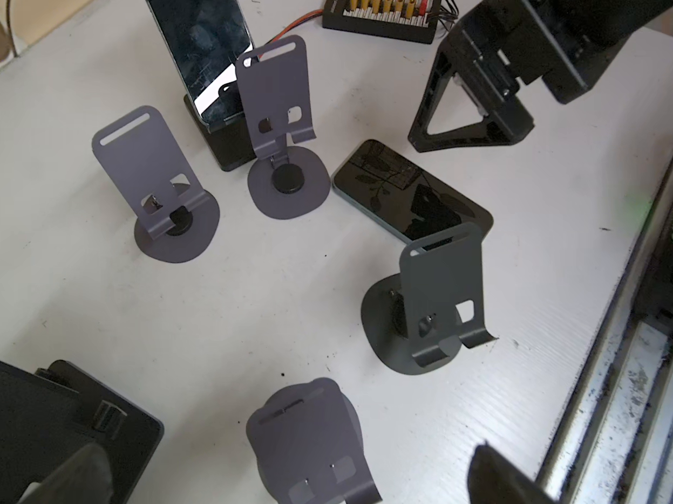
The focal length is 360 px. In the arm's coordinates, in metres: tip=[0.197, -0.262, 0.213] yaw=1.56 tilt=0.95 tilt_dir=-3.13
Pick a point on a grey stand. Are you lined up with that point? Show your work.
Grey stand: at (311, 453)
Where the gripper would land if lowered straight down: (297, 460)
Error right in the image ≈ 0.008 m
Error up in the image ≈ 0.003 m
Image right, in the arm's axes = (cos(yaw), sin(yaw)) = (cos(1.56), sin(1.56)) = (0.011, 1.000)
Image up, in the arm's axes = (-sin(yaw), cos(yaw)) = (-1.000, 0.011)
Move = error right × image right + error up × image up = 0.008 × (0.011, 1.000) + 0.003 × (-1.000, 0.011) = (-0.003, 0.008) m
Goal = tip + move = (0.197, -0.262) + (-0.003, 0.008) = (0.194, -0.254) m
Distance to move = √((-0.003)² + 0.008²) = 0.009 m
Lined up (within 0.02 m)? 0.009 < 0.02, so yes
